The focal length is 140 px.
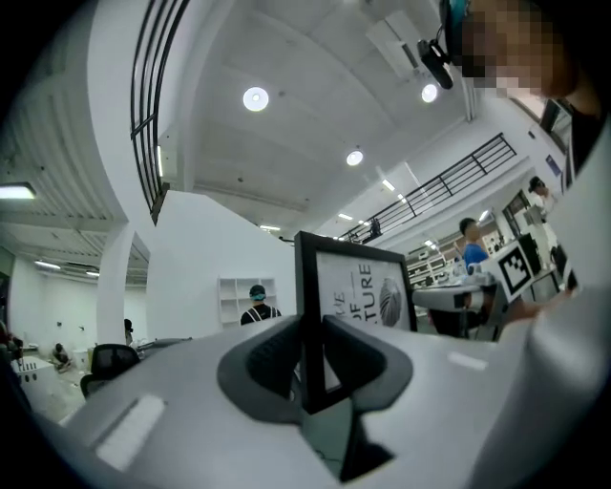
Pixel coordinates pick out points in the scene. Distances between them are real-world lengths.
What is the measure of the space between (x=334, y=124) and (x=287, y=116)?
4.188 feet

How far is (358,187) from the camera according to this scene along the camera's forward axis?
5217mm

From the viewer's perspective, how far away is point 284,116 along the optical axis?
2.79 meters

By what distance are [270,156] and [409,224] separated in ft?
15.03

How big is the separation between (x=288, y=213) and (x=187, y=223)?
14.541 ft

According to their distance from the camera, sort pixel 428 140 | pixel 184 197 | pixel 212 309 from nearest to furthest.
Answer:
1. pixel 212 309
2. pixel 184 197
3. pixel 428 140

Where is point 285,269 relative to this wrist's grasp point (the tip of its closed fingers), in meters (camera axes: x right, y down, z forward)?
(-0.520, 0.460, 2.825)

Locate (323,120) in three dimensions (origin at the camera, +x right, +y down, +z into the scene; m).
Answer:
(0.331, -3.275, 3.064)

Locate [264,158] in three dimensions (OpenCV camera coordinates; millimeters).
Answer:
(-1347, -2583, 3754)

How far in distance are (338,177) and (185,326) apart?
18.728 ft

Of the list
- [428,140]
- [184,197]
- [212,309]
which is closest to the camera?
[212,309]

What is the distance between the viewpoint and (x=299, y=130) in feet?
10.56

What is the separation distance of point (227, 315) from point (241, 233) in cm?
147.9

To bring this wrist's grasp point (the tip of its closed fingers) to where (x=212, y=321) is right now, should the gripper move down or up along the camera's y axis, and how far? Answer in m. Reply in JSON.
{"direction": "down", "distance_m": 1.083}

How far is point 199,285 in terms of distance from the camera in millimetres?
1831

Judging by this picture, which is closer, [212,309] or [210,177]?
[212,309]

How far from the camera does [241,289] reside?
217.0cm

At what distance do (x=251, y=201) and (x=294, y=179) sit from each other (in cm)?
184.6

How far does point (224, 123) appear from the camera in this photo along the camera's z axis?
255.9 cm

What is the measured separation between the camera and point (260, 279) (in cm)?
247.2

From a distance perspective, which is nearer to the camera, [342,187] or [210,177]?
[210,177]

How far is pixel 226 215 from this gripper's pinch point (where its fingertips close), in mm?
2985

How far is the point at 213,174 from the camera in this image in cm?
371.8

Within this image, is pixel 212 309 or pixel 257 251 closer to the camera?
pixel 212 309

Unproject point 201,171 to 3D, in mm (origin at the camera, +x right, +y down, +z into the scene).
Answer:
(-3331, -2270, 3497)

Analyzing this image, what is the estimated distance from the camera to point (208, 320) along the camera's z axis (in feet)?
5.63

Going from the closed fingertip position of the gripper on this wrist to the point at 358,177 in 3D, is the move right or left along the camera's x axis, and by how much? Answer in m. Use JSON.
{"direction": "right", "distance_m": 1.786}
